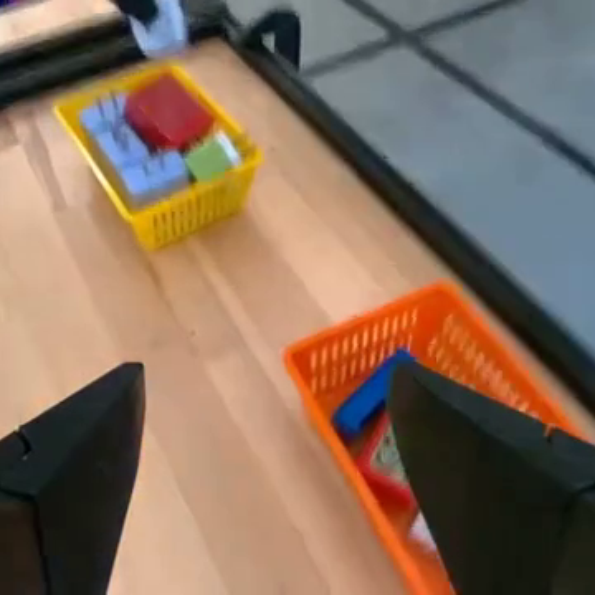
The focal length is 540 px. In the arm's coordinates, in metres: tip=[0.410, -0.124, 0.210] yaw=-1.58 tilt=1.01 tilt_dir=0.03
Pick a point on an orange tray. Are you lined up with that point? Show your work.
Orange tray: at (453, 341)
Going straight down, the gripper lands at: (267, 577)
Offset right in the image ≈ 0.119 m
Offset up in the image ≈ 0.121 m
Image right, in the arm's axes = (cos(yaw), sin(yaw)) = (cos(-1.58), sin(-1.58)) = (-0.009, -1.000)
Image up, in the arm's axes = (-sin(yaw), cos(yaw)) = (1.000, -0.009)
Move = offset right × image right + offset up × image up = 0.119 × (-0.009, -1.000) + 0.121 × (1.000, -0.009) = (0.120, -0.120) m
Target = tip + move = (0.410, -0.124) + (0.120, -0.120) = (0.530, -0.244) m
Distance to move = √(0.120² + (-0.120)²) = 0.170 m
Lined up (within 0.02 m)? 0.170 ≥ 0.02, so no
